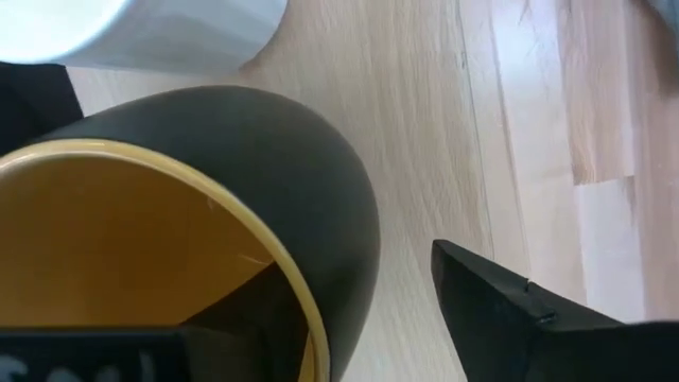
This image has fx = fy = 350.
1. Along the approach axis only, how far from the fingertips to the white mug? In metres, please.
0.015
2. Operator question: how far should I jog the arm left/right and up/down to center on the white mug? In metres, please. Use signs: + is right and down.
-0.058, -0.063
